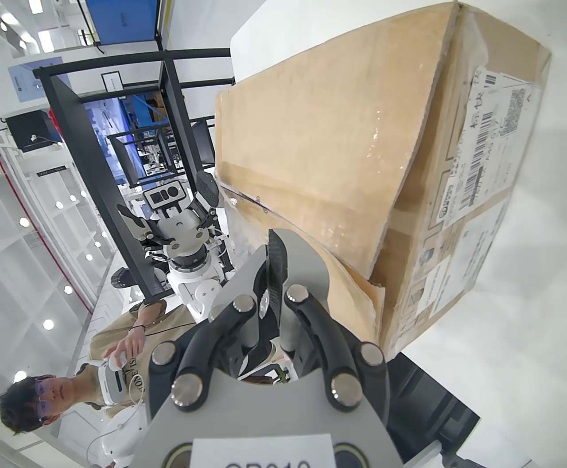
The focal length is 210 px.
Prompt: How much distance separates the camera from pixel <68, 133> in centimeters? Just the number.
Response: 54.9

Prompt: Between pixel <101, 357> and pixel <325, 124>, which is at greater depth?
Response: pixel <101, 357>

Prompt: depth from camera for pixel <476, 186>
Answer in centimeters. Just the number.
Response: 12.9

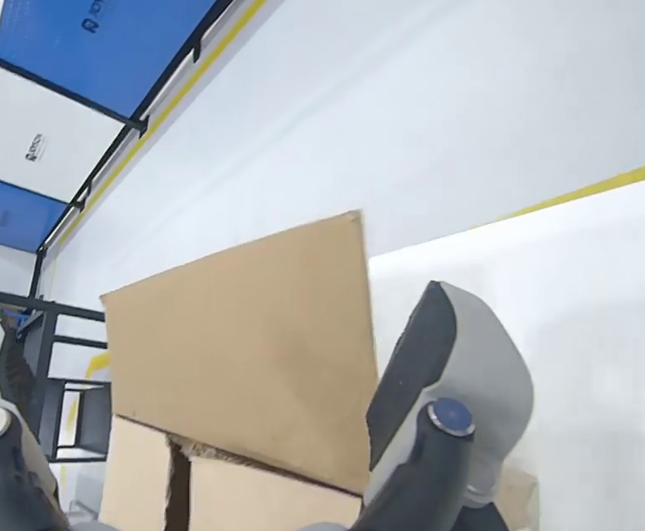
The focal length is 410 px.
Prompt: How much distance separates the camera from pixel <304, 249> in centimeters? Just the number.
Response: 19.8

Prompt: Between pixel <617, 111> and pixel <522, 24>, which is at greater depth?
Response: pixel <522, 24>

Prompt: depth from camera for pixel <261, 279>
Answer in centimeters. Just the number.
Response: 21.8

